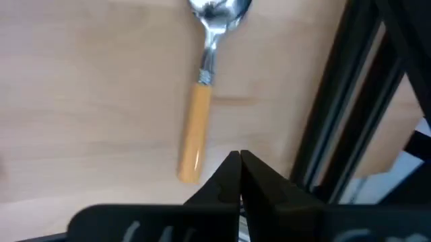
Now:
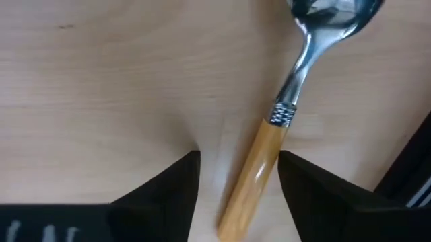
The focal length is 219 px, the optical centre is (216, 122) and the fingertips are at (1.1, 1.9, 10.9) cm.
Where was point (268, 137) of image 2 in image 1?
[199, 93]
